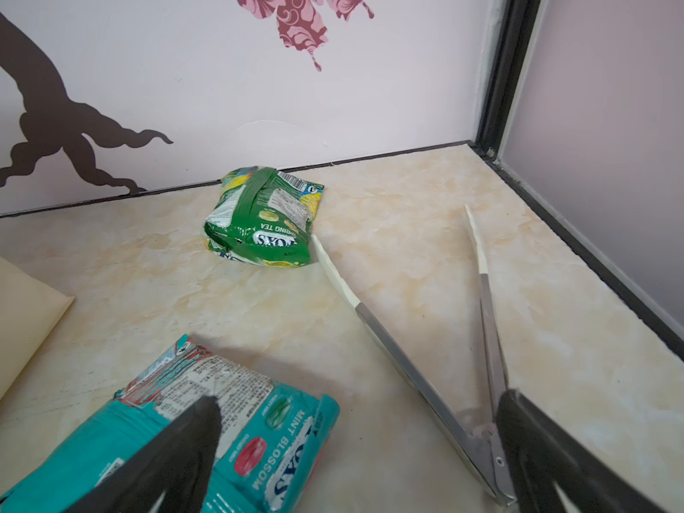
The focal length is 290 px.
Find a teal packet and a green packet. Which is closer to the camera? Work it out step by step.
Teal packet: at (277, 423), depth ≈ 17.0 cm
Green packet: at (257, 225), depth ≈ 27.2 cm
Compare the depths: 17.0 < 27.2
Closer to the camera: teal packet
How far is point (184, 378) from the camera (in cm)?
18.8
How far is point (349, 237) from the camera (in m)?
0.324
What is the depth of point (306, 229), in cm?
32.0
